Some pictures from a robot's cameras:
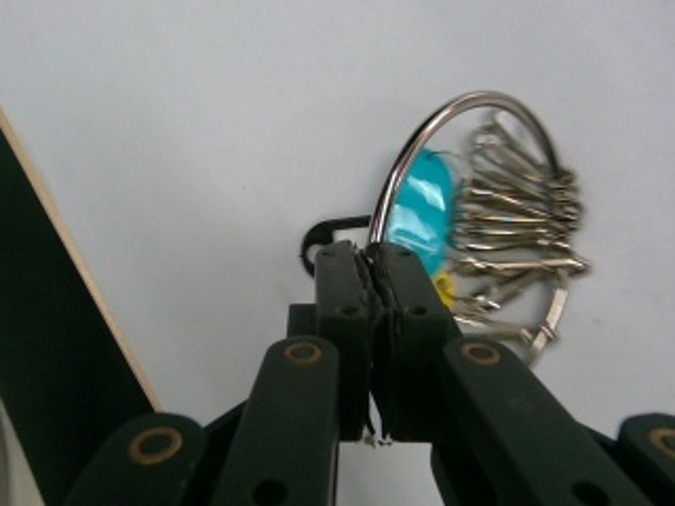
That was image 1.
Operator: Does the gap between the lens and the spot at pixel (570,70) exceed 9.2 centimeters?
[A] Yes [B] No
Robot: [A] Yes
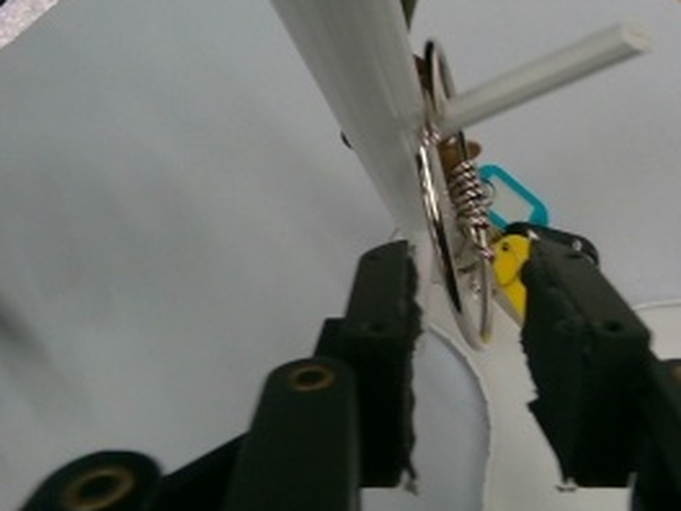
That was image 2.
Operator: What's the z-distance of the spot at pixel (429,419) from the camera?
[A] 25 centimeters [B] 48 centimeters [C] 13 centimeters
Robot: [A] 25 centimeters
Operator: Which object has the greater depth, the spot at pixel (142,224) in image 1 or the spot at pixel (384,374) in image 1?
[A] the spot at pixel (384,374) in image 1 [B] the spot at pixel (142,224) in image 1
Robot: [B] the spot at pixel (142,224) in image 1
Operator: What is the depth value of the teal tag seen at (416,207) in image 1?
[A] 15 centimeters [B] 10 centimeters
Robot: [A] 15 centimeters
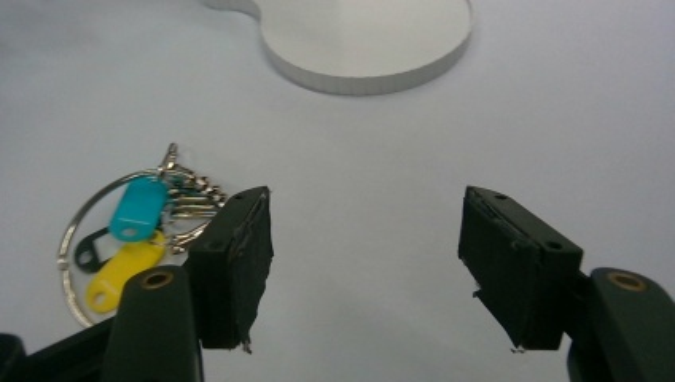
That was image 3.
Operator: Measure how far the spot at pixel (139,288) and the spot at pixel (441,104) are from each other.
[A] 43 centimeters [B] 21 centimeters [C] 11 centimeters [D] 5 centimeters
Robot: [B] 21 centimeters
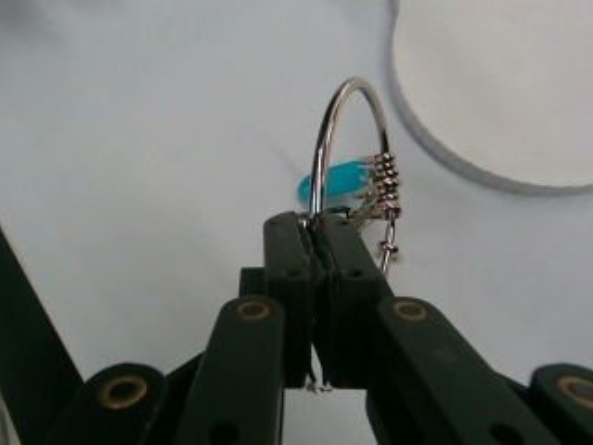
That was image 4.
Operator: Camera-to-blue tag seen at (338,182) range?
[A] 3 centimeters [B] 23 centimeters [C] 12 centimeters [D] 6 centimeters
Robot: [B] 23 centimeters
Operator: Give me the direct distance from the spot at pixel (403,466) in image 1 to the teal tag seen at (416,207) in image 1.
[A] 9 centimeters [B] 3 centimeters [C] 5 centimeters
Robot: [A] 9 centimeters
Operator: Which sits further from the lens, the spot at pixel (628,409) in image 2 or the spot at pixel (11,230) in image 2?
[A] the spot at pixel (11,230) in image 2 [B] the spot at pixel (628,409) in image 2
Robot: [A] the spot at pixel (11,230) in image 2
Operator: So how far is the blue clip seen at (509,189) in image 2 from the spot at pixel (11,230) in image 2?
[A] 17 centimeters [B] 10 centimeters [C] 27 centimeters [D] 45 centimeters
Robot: [C] 27 centimeters
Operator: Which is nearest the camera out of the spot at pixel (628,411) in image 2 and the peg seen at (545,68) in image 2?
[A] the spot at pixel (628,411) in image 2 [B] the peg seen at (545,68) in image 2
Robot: [A] the spot at pixel (628,411) in image 2
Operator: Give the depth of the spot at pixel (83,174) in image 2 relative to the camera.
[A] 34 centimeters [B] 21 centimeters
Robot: [A] 34 centimeters
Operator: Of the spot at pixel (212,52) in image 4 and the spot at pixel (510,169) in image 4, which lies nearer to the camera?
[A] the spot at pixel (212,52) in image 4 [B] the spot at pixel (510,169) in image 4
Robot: [B] the spot at pixel (510,169) in image 4
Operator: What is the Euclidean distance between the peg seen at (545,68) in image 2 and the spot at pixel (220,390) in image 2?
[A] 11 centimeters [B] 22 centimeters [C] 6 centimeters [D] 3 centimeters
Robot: [B] 22 centimeters
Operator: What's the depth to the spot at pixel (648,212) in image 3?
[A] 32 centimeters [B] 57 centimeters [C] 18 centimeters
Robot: [C] 18 centimeters
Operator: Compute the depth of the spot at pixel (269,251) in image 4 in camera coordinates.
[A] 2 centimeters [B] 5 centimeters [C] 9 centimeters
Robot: [C] 9 centimeters
